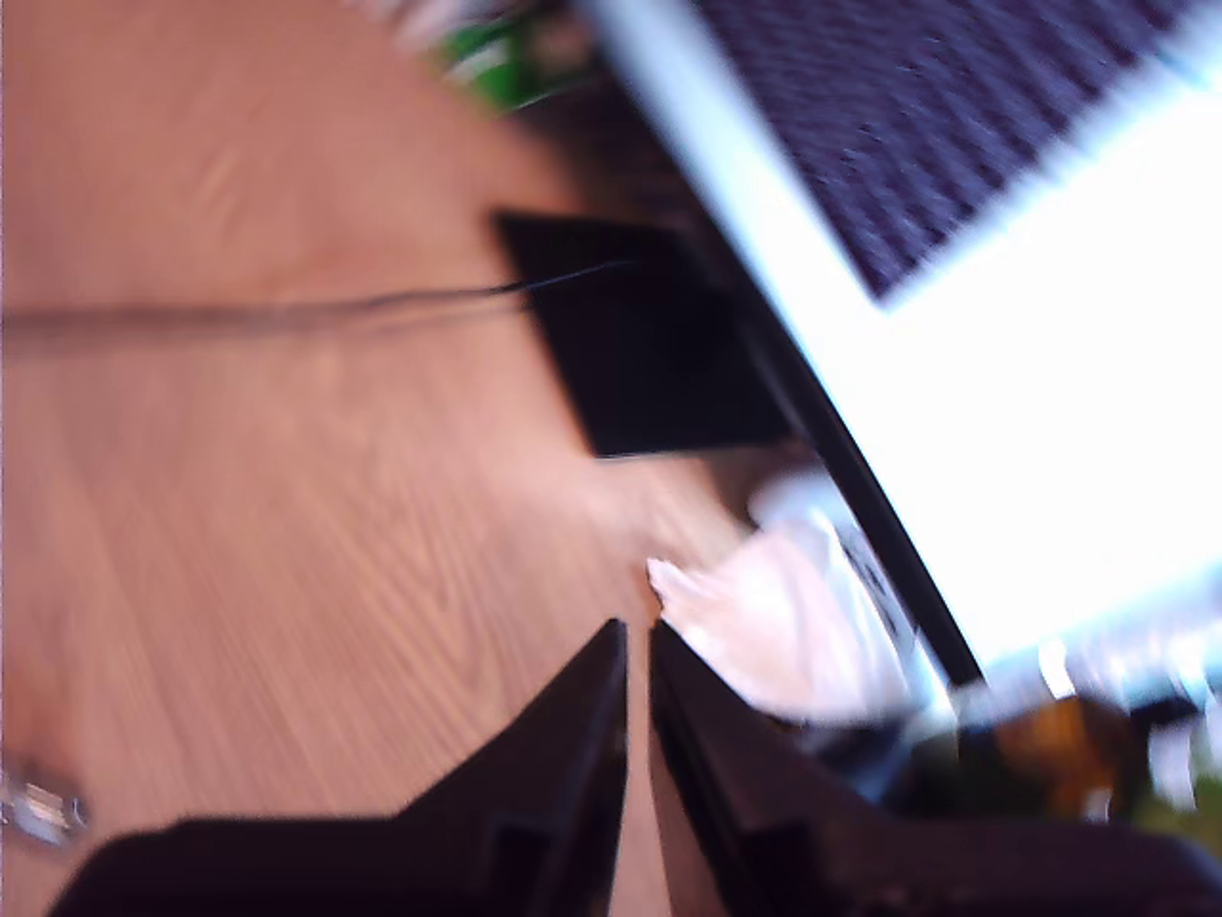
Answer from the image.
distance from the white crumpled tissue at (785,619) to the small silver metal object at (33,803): 31.5 centimetres
